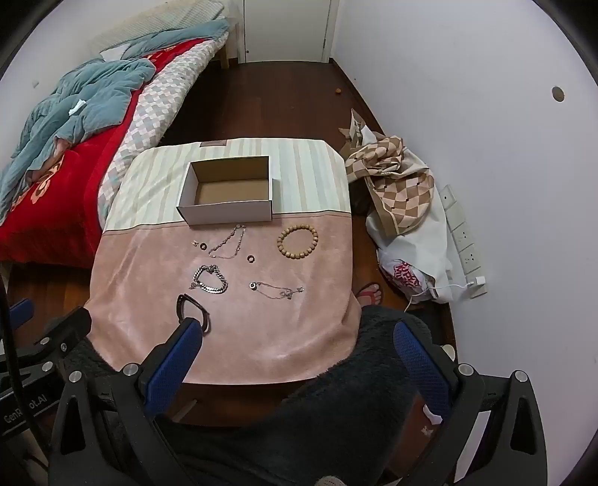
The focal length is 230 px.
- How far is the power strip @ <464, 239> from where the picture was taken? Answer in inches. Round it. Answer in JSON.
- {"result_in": 27}
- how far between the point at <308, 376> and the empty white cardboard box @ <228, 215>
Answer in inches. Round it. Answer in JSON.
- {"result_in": 13}
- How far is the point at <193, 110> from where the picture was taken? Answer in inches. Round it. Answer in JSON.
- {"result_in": 51}
